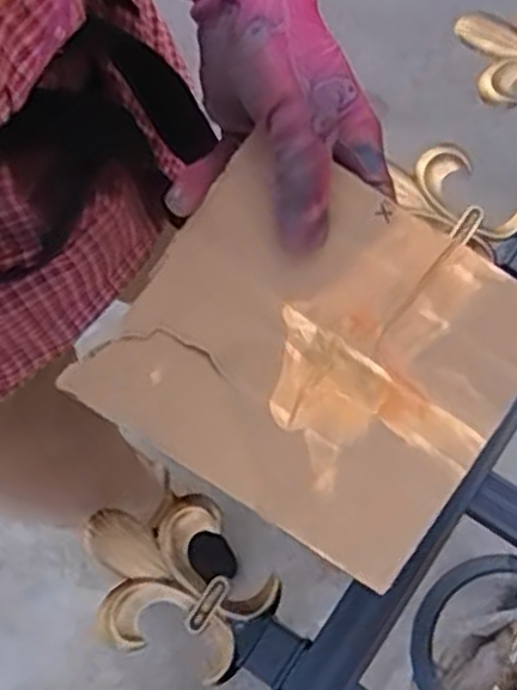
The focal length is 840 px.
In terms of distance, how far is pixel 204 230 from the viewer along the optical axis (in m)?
0.362

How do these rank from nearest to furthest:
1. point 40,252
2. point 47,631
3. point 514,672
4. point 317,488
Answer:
point 317,488, point 40,252, point 514,672, point 47,631

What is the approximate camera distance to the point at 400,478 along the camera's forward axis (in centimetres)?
33.5

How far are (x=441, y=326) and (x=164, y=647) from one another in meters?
0.946

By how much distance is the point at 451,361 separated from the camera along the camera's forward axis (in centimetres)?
33.7

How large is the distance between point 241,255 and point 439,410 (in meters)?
0.107

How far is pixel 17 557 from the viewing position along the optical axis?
1.225 meters

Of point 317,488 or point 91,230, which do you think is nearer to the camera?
point 317,488

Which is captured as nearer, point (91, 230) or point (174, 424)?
point (174, 424)

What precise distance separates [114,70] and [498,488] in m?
0.300

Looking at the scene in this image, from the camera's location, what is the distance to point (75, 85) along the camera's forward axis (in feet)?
1.314

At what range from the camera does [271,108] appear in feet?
1.078

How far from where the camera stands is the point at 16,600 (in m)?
1.185

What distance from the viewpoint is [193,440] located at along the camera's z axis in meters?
0.346

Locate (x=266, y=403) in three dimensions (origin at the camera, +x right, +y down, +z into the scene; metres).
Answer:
(0.003, 0.024, 0.351)

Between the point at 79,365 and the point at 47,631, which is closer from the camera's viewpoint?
the point at 79,365

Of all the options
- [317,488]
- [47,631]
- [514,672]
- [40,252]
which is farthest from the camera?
[47,631]

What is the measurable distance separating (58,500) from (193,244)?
41.7 cm

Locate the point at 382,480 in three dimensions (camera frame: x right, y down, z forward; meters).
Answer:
(0.050, 0.055, 0.337)

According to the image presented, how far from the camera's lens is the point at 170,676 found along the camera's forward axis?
3.753 feet

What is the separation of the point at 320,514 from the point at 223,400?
6.1 cm

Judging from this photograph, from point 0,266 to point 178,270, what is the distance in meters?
0.099

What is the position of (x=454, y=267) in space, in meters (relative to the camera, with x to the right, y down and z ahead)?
(0.081, -0.032, 0.341)
